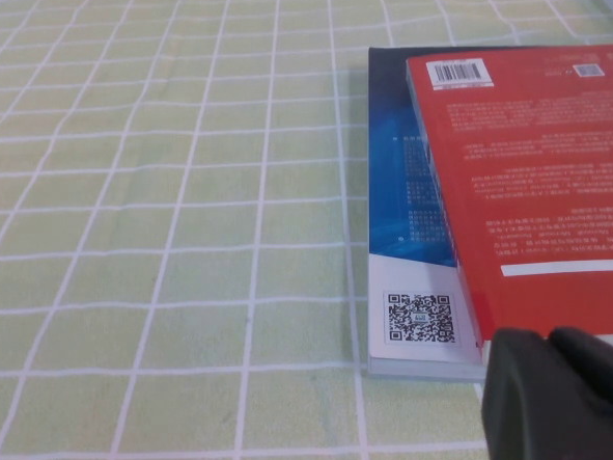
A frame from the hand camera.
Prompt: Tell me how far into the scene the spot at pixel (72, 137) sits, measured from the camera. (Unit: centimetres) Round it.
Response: Roughly 45 cm

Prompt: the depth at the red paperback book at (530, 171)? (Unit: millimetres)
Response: Roughly 320 mm

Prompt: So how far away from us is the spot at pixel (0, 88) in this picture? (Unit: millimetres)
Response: Roughly 518 mm

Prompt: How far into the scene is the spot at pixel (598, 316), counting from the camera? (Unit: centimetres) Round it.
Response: Roughly 24 cm

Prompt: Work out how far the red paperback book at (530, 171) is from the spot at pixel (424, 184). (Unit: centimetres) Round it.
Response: Roughly 5 cm

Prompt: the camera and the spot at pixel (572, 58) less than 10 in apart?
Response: No

